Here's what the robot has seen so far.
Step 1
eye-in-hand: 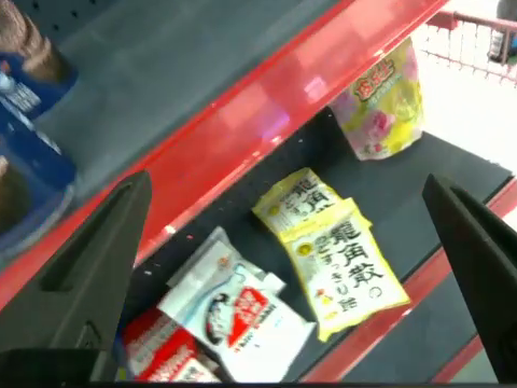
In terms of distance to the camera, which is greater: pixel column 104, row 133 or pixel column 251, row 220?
pixel column 251, row 220

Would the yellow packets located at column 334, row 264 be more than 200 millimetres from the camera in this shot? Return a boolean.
true

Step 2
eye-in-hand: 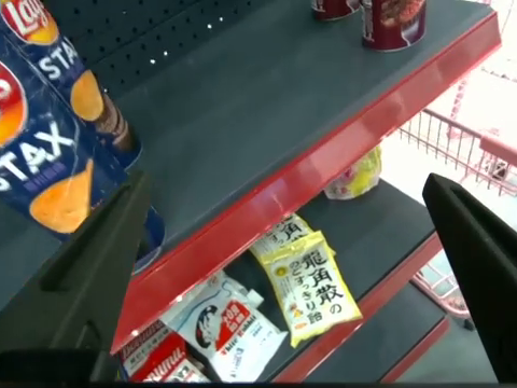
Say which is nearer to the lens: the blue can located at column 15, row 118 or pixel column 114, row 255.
pixel column 114, row 255

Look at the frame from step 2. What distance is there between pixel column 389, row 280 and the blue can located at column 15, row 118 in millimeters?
627

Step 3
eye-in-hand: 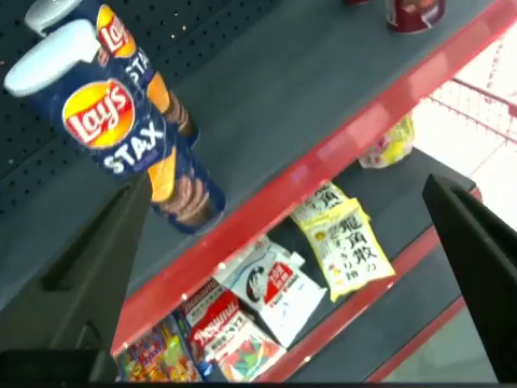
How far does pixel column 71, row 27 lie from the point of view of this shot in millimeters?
234

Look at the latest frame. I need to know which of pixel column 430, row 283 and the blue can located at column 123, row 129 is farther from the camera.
pixel column 430, row 283

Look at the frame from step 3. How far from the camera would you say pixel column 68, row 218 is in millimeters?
496

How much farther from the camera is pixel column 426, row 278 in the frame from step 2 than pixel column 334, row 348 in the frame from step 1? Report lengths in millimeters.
597

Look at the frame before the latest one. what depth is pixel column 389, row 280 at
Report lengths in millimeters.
652

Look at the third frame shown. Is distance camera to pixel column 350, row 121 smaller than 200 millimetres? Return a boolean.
false

